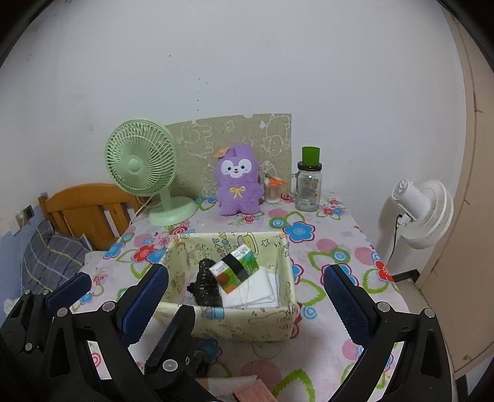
**Question:** Does the purple plush toy at (239, 193) measure less than 200 mm from side to side? Return JSON.
**Answer:** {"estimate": true}

**Question:** Guess how far the fabric bin at (253, 324) is from the lens. I need it in millimetres. No need to be exact. Return JSON.
**Answer:** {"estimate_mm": 199}

**Question:** How far off is the green lid at (309, 152) from whoever took this picture? I need it in millimetres. No need to be exact. Return JSON.
**Answer:** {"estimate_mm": 480}

